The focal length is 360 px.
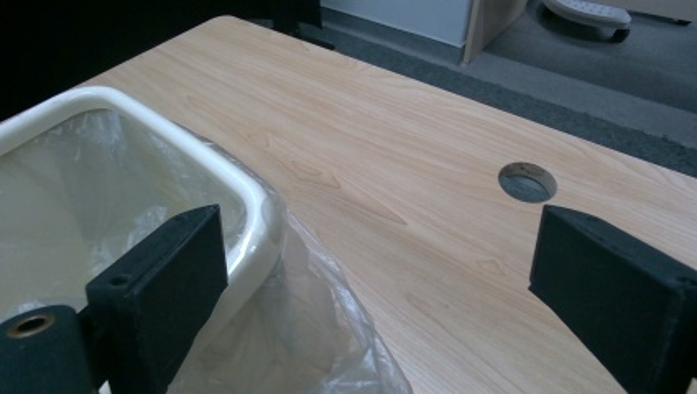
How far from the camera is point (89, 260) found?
22.4 centimetres

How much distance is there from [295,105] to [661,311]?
396 millimetres

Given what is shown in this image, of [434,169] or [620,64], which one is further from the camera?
[620,64]

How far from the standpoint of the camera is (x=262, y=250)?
12.2 centimetres

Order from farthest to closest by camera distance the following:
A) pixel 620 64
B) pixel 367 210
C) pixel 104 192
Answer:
1. pixel 620 64
2. pixel 367 210
3. pixel 104 192

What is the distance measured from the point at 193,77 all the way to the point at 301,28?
1.40 metres

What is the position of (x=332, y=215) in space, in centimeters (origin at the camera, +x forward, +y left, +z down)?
(31.2, 1.3, 1.7)

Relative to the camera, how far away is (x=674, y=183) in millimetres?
307

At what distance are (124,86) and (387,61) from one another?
4.135ft

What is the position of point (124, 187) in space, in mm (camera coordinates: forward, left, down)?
(215, 135, -5)

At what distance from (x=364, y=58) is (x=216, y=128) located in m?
1.31

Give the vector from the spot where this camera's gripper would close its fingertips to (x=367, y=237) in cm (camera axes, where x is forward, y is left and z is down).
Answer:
(18.4, -0.8, 2.7)

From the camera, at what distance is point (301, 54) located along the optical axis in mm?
491

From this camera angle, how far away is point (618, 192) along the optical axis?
305mm

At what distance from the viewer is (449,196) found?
317 millimetres

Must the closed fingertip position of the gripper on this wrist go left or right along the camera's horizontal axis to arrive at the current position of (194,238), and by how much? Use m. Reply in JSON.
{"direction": "left", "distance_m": 0.041}

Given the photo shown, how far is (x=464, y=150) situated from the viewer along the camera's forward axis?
353 millimetres

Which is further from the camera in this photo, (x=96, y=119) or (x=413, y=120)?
(x=413, y=120)

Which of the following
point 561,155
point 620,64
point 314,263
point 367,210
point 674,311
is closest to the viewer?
point 674,311

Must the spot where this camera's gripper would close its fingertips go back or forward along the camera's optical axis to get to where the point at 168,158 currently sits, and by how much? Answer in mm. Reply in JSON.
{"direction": "forward", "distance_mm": 68}

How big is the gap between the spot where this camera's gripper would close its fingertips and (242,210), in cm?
5.5

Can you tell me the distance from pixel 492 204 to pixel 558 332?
0.11 meters

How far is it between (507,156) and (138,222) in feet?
1.03

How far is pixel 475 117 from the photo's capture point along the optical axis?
1.254 feet

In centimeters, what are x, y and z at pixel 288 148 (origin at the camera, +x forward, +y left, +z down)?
(37.2, 6.1, -5.0)

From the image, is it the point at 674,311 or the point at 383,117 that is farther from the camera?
the point at 383,117

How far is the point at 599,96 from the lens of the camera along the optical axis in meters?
1.30
